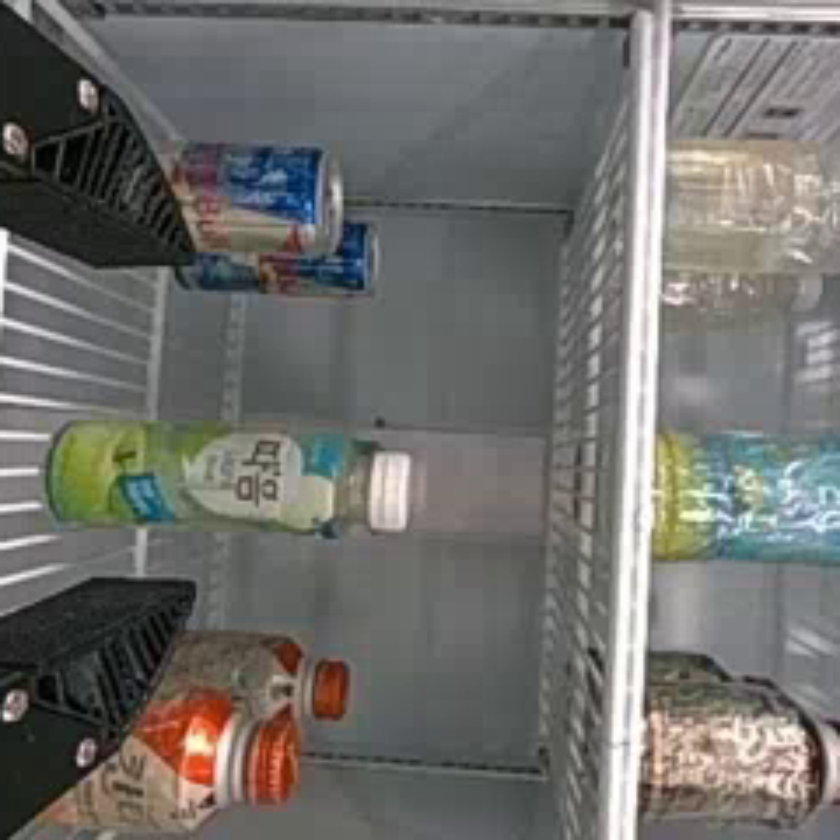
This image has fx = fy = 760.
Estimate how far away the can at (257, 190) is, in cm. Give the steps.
Real size ≈ 5.0 cm
Edges: (257, 148), (257, 253)
Apparent size = 253 - 148 = 105 px
Depth = focal length * real size / apparent size = 760 * 5.0 / 105 = 36.2 cm
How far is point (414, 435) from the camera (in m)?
0.65
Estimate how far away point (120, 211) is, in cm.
15.5
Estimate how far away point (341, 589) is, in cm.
65.6
